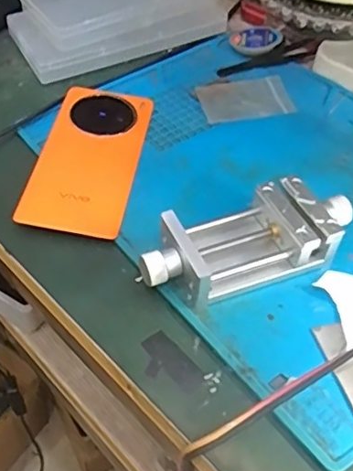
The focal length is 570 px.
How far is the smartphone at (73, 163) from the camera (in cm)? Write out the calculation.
Opposite edges: (103, 91), (63, 232)
Real size parallel to the image plane ≈ 11.4 cm
Apparent size = √((103 − 63)² + (232 − 91)²) = 147 px
Distance = focal length × real size ÷ apparent size = 570 × 11.4 ÷ 147 = 44.2 cm
